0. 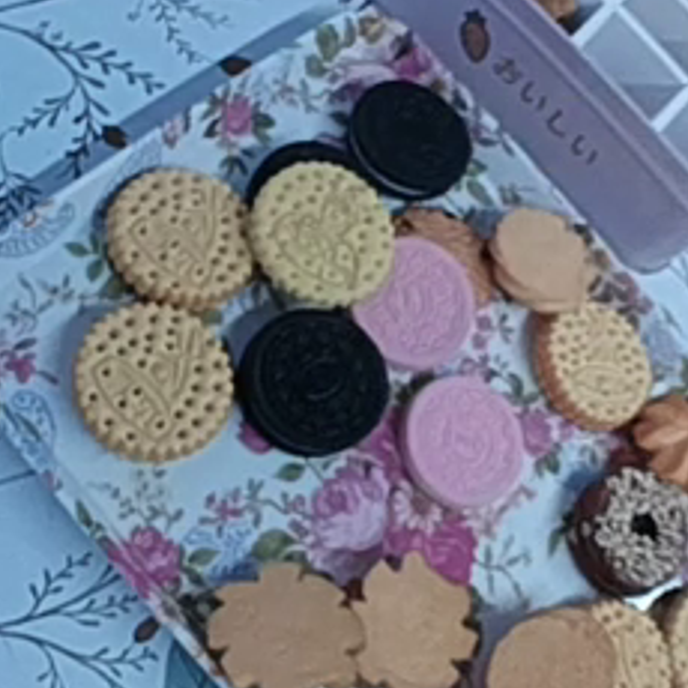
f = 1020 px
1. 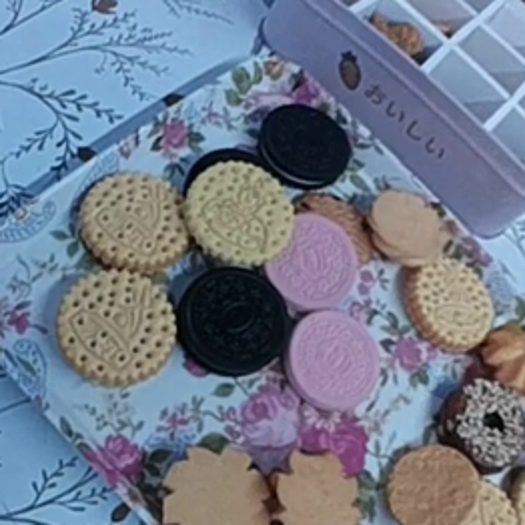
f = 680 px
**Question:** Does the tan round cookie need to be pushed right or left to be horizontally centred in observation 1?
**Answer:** right

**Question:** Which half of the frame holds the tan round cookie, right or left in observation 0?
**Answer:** left

